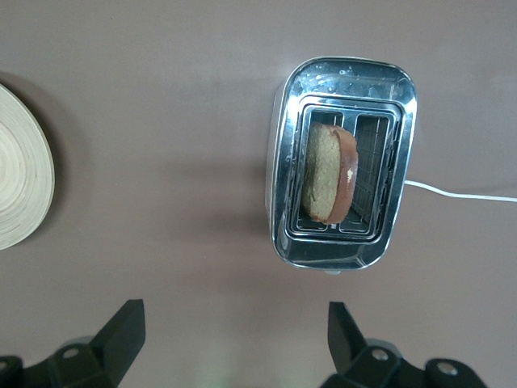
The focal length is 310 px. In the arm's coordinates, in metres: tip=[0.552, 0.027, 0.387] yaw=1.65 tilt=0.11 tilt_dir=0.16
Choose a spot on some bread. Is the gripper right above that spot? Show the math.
Bread: pixel (331, 159)
Where the gripper would land: (249, 179)
Gap right in the picture ≈ 0.088 m
Gap up in the picture ≈ 0.057 m
Picture right, in the arm's axes = (cos(yaw), sin(yaw)) = (cos(1.65), sin(1.65)) = (-0.079, 0.997)
Picture up, in the arm's axes = (-sin(yaw), cos(yaw)) = (-0.997, -0.079)
Move = gap right × picture right + gap up × picture up = 0.088 × (-0.079, 0.997) + 0.057 × (-0.997, -0.079) = (-0.064, 0.083) m
New position = tip + move = (0.552, 0.027) + (-0.064, 0.083) = (0.488, 0.110) m
Length of the move = √((-0.064)² + 0.083²) = 0.105 m
Lined up (within 0.02 m)? 0.105 ≥ 0.02, so no
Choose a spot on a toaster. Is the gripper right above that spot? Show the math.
Toaster: pixel (363, 96)
Where the gripper would land: (249, 179)
Gap right in the picture ≈ 0.128 m
Gap up in the picture ≈ 0.122 m
Picture right, in the arm's axes = (cos(yaw), sin(yaw)) = (cos(1.65), sin(1.65)) = (-0.079, 0.997)
Picture up, in the arm's axes = (-sin(yaw), cos(yaw)) = (-0.997, -0.079)
Move = gap right × picture right + gap up × picture up = 0.128 × (-0.079, 0.997) + 0.122 × (-0.997, -0.079) = (-0.132, 0.118) m
New position = tip + move = (0.552, 0.027) + (-0.132, 0.118) = (0.420, 0.145) m
Length of the move = √((-0.132)² + 0.118²) = 0.177 m
Lined up (within 0.02 m)? 0.177 ≥ 0.02, so no
